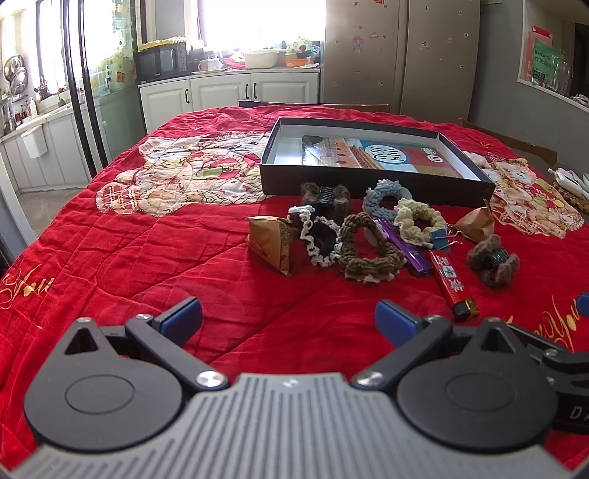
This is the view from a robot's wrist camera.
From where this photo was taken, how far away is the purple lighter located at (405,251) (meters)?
~0.241 meters
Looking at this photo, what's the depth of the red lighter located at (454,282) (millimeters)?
~205 millimeters
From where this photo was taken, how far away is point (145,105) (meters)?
~1.737 meters
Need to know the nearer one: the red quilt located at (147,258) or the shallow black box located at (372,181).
the red quilt
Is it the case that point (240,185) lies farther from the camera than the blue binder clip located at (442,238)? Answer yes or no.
yes
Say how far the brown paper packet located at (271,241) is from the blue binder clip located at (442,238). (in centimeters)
~16.9 centimeters
